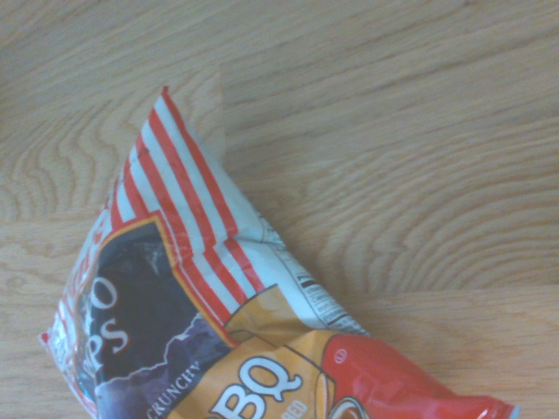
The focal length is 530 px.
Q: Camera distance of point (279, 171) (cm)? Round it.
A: 21
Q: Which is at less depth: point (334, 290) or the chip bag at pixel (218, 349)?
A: chip bag at pixel (218, 349)
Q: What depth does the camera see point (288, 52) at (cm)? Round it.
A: 21
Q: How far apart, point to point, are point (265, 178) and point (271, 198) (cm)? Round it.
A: 1
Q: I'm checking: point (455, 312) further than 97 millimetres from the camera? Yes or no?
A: yes
